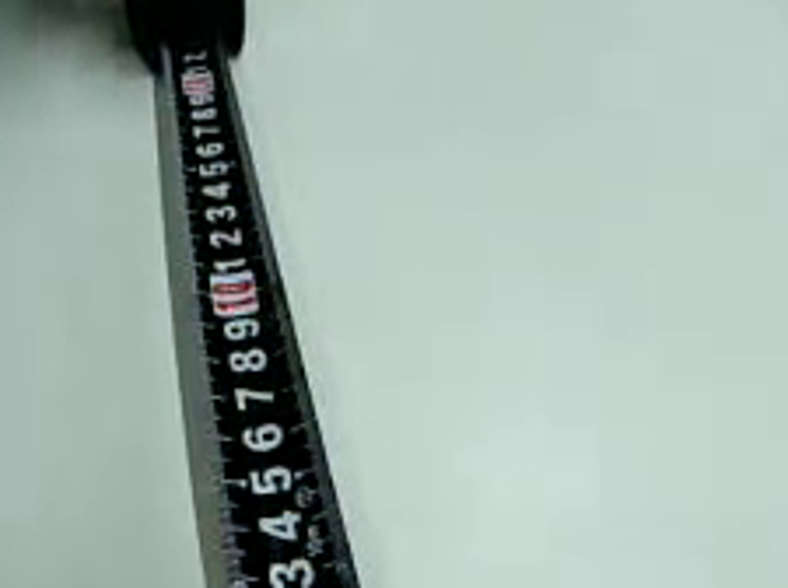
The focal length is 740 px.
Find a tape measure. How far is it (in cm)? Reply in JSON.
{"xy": [267, 502], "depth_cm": 14.3}
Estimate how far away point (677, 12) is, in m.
0.291
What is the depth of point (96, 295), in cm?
19.4
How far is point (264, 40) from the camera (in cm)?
27.4
